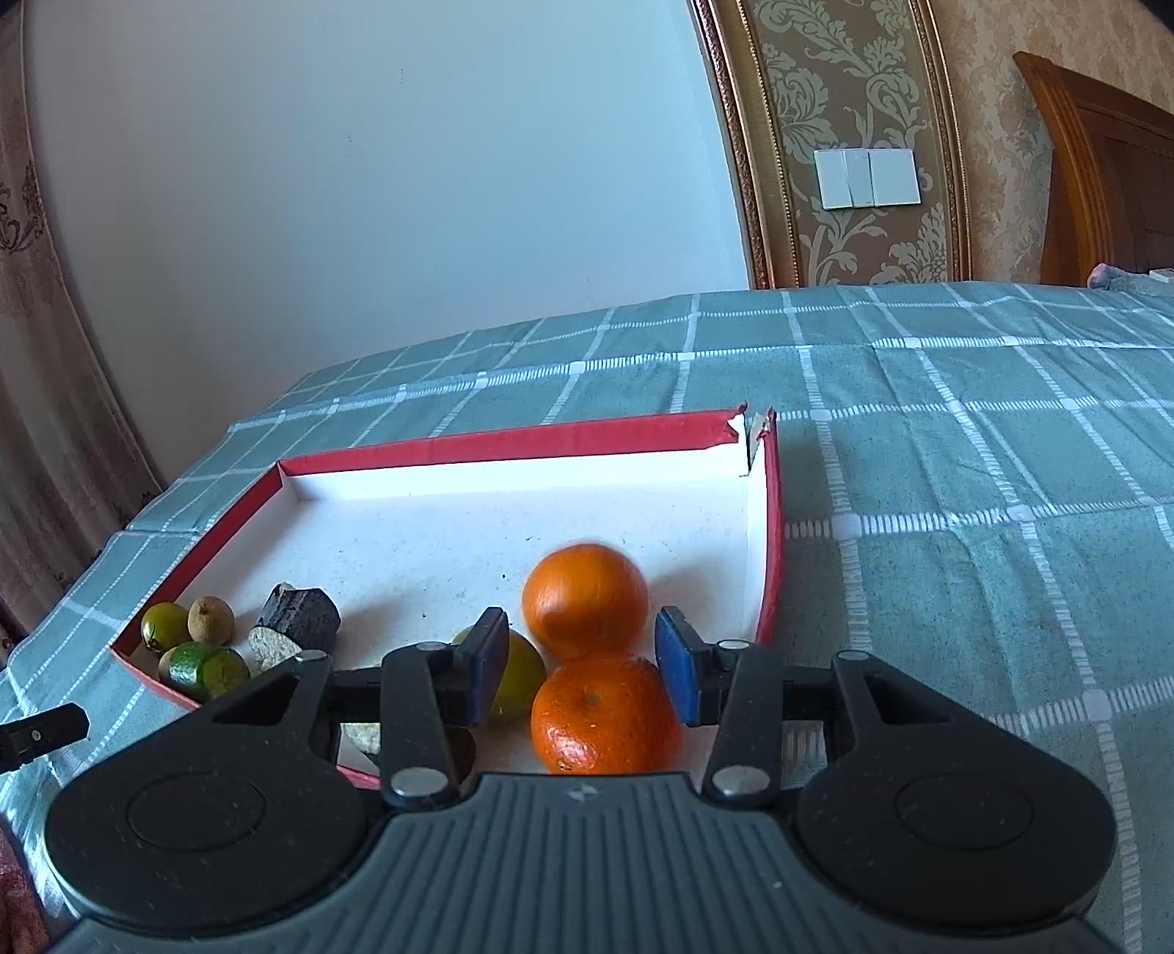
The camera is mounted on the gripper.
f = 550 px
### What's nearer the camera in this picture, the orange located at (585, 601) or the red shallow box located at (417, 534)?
The orange

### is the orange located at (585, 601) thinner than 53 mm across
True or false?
True

